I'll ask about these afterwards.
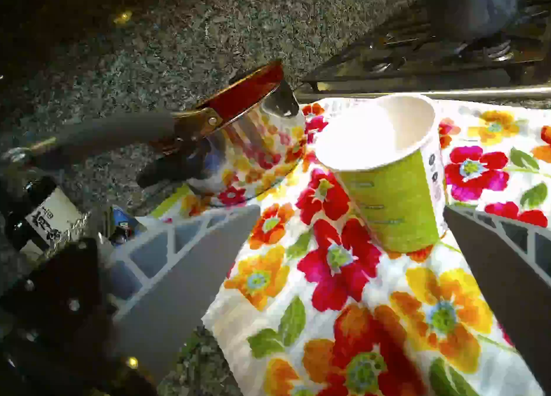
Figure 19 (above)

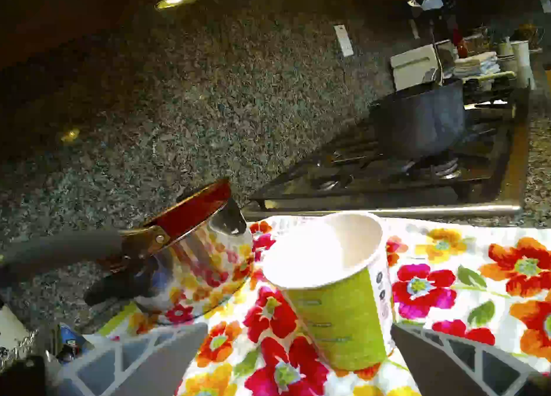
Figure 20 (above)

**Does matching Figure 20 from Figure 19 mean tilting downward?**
no

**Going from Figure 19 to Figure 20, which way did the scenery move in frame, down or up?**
down

